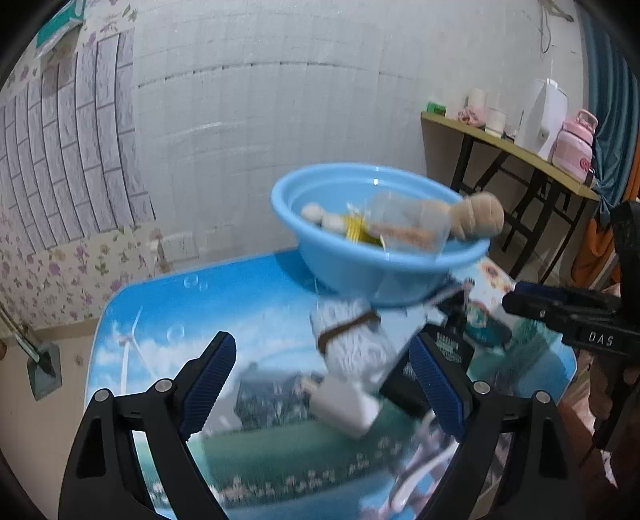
camera distance difference the point at 287,297 vs the point at 357,455:
12.4 centimeters
distance between the point at 357,455 and the point at 407,433:
4.4 centimeters
the point at 422,133 depth:
73.5 centimeters
